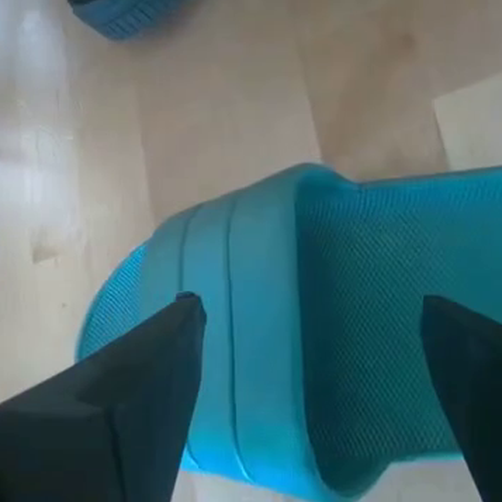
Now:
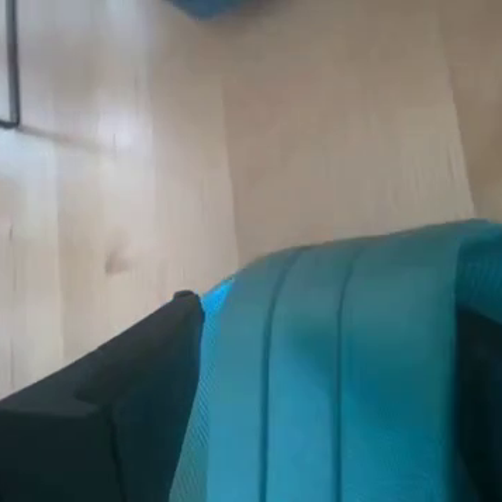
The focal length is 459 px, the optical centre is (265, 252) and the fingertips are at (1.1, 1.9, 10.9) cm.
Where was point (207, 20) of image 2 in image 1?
[119, 43]
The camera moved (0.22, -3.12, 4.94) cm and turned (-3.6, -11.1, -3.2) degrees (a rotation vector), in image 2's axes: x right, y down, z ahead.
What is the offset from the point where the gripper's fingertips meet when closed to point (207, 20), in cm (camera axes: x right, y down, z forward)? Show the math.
Same point in image 1: (119, 43)
Lens distortion: small, but the shift is too small to rely on once the turn is undone
Depth by eye: about 22.0 cm
Right of the camera = (x - centre x) * depth / focal length = (207 - 265) * 22.0 / 459 = -2.8 cm
Down from the camera = (y - centre y) * depth / focal length = (20 - 252) * 22.0 / 459 = -11.1 cm
Offset = (right, down, depth) - fingertips = (-2.8, -11.1, 22.0) - (1.1, 1.9, 10.9) = (-3.9, -13.0, 11.1) cm
If I closed now, would that point be between the fingertips? no
